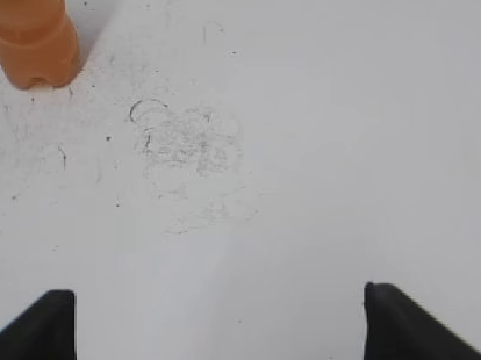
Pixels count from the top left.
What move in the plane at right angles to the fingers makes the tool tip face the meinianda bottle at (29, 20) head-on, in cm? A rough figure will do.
left: 12 cm and up: 3 cm

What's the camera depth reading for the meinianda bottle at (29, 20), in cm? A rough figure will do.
around 38 cm

